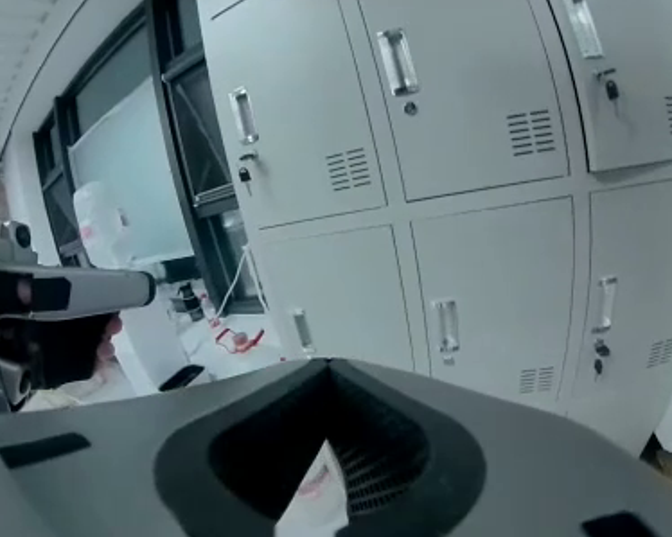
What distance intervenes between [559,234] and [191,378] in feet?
5.587

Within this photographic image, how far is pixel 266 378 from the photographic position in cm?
9.4

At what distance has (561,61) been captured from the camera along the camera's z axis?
0.837 ft

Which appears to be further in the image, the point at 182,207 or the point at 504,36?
the point at 182,207

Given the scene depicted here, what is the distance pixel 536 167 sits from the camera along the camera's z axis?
0.330 meters

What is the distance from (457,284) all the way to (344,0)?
0.513m

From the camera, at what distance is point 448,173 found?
0.377m

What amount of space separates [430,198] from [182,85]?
172.1cm

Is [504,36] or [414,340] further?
[414,340]

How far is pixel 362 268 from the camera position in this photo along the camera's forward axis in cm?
48.1

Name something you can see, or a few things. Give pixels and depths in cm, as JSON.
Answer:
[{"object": "lockers", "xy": [464, 87], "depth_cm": 32.0}]

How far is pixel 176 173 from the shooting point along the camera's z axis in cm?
138.9

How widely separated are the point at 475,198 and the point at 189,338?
1703 millimetres

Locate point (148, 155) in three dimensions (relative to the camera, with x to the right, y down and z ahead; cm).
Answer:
(-133.2, -76.0, 156.9)

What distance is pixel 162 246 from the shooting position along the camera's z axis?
1.819m

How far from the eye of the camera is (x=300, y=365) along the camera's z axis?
0.347 feet

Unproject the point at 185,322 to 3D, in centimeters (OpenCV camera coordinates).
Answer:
(-101.7, 38.9, 172.1)

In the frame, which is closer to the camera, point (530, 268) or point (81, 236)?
point (530, 268)
